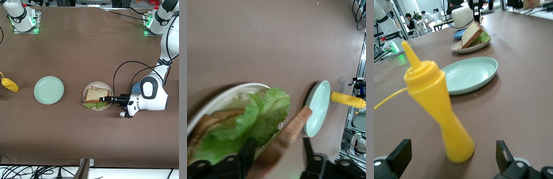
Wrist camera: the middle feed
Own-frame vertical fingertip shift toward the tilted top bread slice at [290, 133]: up
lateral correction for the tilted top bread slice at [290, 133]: right
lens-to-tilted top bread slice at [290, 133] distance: 15 cm
